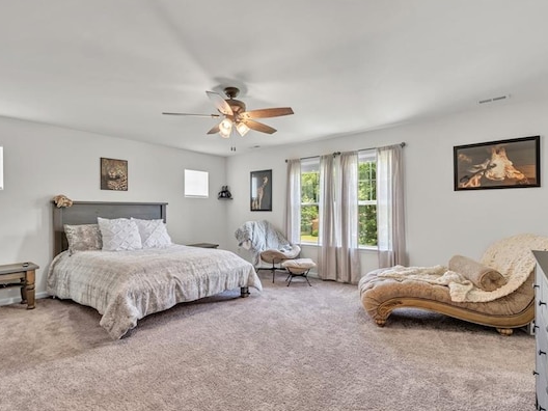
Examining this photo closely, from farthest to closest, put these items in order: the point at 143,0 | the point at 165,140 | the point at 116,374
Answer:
the point at 165,140 > the point at 116,374 > the point at 143,0

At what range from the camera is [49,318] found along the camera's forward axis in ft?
11.2

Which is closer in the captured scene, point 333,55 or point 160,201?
point 333,55

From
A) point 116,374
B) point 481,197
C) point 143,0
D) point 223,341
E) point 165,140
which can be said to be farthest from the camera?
point 165,140

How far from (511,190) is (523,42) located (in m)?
2.06

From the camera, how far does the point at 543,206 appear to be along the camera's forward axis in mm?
3609

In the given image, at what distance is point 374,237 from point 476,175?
65.1 inches

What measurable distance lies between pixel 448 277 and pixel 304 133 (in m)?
2.97

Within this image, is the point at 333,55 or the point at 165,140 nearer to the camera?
the point at 333,55

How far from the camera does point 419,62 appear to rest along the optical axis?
267 centimetres

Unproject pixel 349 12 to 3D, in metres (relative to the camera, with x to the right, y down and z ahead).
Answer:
(0.48, -1.23, 2.00)

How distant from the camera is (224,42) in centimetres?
229

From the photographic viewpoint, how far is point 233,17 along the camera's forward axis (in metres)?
2.01

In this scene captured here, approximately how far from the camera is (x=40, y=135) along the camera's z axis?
4.31m

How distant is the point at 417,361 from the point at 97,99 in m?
4.05

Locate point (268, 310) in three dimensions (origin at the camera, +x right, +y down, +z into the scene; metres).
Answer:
(-0.07, 1.27, 3.67)

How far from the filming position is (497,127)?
389cm

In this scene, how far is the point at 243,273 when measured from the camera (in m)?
4.19

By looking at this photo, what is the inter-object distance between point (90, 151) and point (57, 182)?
0.70 meters

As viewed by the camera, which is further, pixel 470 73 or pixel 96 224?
pixel 96 224

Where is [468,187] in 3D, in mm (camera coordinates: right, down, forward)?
(2548, -234, 4075)

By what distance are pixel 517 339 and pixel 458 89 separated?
2503mm

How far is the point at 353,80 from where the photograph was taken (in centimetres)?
302
